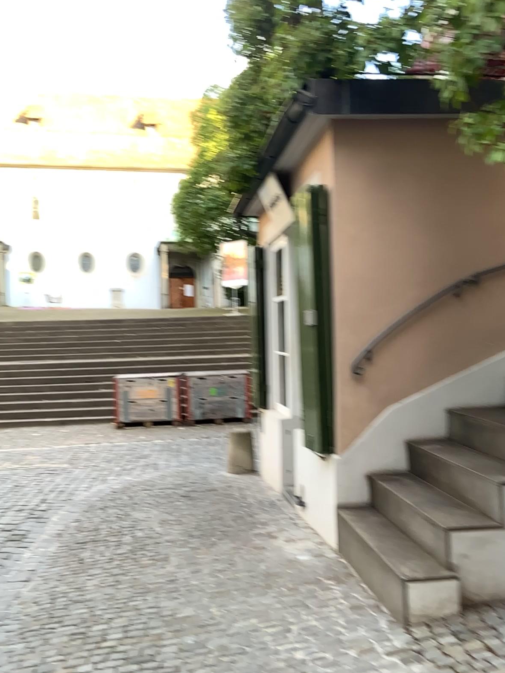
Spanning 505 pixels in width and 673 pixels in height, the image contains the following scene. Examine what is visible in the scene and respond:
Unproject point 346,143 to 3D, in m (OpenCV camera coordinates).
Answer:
(0.58, -1.19, 4.22)

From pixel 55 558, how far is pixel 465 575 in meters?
2.74

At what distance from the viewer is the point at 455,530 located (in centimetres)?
308

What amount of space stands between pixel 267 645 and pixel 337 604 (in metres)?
0.54

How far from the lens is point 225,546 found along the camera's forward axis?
176 inches

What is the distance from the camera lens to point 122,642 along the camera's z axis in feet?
10.2

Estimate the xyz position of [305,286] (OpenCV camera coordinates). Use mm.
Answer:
(339, -317, 4381)

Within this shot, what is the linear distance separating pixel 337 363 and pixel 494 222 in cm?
136

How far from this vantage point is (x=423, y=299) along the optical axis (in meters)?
4.26

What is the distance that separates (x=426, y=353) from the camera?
426cm

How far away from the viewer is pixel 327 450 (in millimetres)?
4177

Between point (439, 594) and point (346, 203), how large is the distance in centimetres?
234

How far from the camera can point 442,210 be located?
14.0 ft

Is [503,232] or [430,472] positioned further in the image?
[503,232]

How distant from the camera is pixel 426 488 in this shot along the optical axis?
12.7ft

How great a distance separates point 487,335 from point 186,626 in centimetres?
253

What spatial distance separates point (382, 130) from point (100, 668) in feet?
10.9

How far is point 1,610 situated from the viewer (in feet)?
12.1

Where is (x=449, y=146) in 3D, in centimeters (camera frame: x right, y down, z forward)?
(123, -119, 429)
